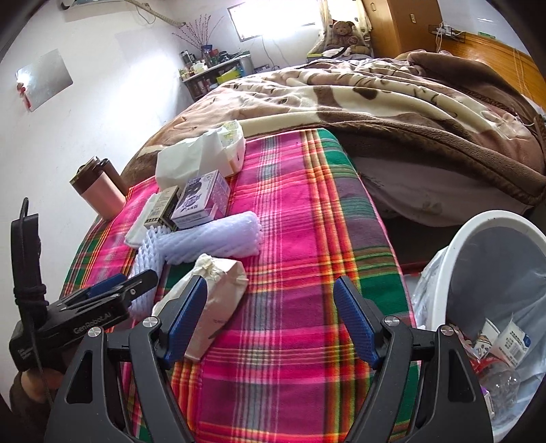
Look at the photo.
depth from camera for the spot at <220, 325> 15.1 centimeters
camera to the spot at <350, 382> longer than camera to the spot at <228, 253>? Nope
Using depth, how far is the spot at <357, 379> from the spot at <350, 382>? 0.5 centimeters
